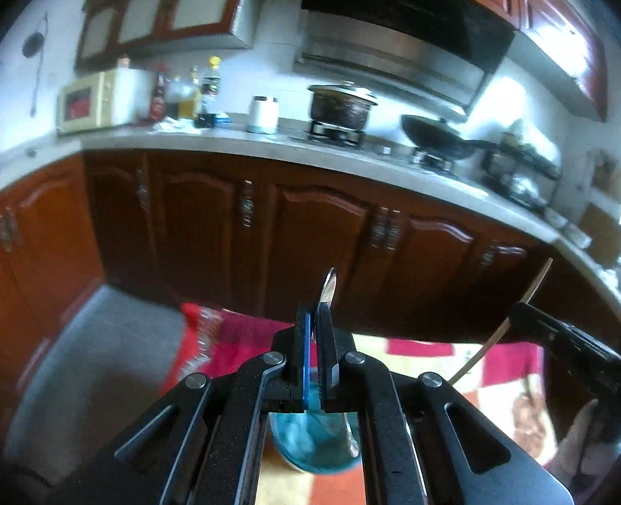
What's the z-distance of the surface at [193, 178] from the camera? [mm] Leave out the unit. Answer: 669
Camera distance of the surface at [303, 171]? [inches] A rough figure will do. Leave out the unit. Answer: 25
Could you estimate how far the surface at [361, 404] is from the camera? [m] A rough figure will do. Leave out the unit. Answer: 0.06
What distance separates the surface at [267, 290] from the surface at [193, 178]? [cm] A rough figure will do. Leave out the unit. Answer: 46
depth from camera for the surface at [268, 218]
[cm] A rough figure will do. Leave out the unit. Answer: 73
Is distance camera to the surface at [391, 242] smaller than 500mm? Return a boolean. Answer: false
